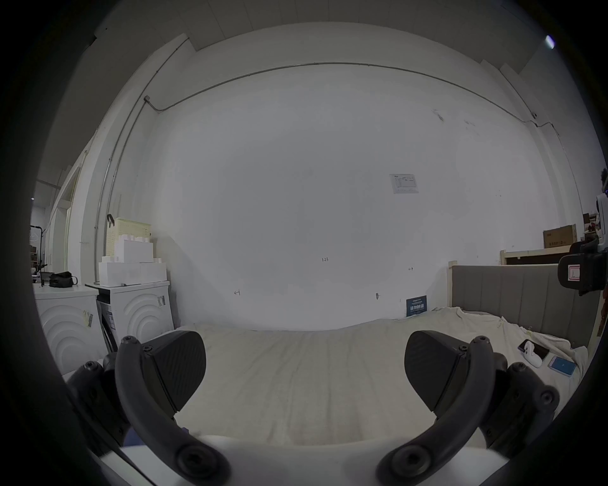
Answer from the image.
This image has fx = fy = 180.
Depth to the point at (260, 385), please. Reply in plain English.
=> The point at (260, 385) is at a depth of 0.496 m.
Depth to the point at (196, 374), please. Reply in plain English.
=> The point at (196, 374) is at a depth of 0.062 m.
Depth to the point at (390, 314), please. Reply in plain English.
=> The point at (390, 314) is at a depth of 1.092 m.
